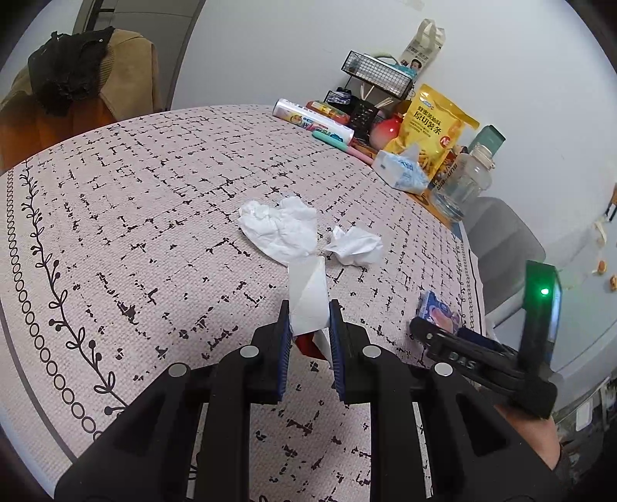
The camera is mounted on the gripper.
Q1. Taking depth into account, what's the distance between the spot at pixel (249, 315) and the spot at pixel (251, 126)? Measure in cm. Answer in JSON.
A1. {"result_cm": 38.1}

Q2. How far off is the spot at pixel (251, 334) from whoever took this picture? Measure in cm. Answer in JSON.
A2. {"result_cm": 15.5}

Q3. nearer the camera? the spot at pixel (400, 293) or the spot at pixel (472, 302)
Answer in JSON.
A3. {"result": "spot at pixel (400, 293)"}

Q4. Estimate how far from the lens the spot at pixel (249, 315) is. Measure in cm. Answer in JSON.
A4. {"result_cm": 16.4}

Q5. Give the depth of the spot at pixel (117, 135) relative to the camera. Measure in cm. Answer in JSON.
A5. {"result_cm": 23.0}

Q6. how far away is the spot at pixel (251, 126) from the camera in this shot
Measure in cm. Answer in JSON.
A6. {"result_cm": 40.9}

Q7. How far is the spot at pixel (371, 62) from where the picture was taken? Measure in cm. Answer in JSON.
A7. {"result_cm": 64.1}

